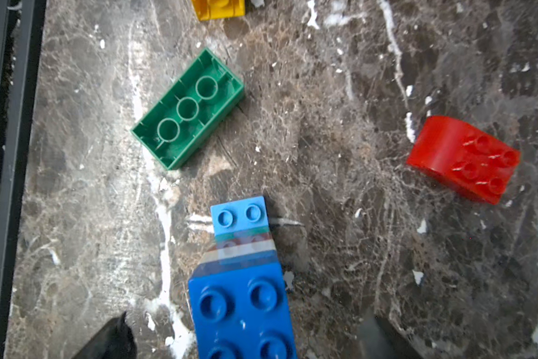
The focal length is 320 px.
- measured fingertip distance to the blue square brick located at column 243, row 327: 7 millimeters
